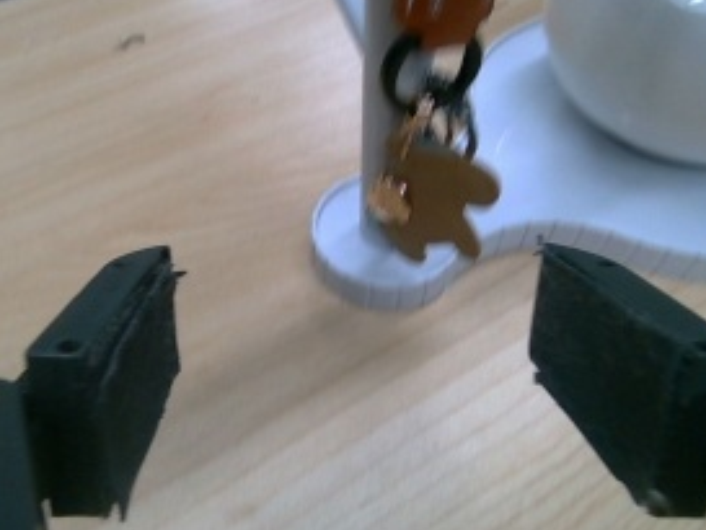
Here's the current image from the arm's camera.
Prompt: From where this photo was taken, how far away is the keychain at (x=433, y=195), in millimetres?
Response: It's 171mm away.

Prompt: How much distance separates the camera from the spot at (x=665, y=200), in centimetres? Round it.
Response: About 24cm from the camera.

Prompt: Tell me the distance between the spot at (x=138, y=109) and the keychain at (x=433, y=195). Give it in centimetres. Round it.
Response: Around 18cm.

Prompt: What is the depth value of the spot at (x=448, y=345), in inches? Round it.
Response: The camera is 8in from the spot at (x=448, y=345).

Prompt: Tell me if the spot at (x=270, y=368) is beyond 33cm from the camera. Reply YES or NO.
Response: NO

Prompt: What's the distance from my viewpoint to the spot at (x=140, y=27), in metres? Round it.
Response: Somewhere near 0.32m.

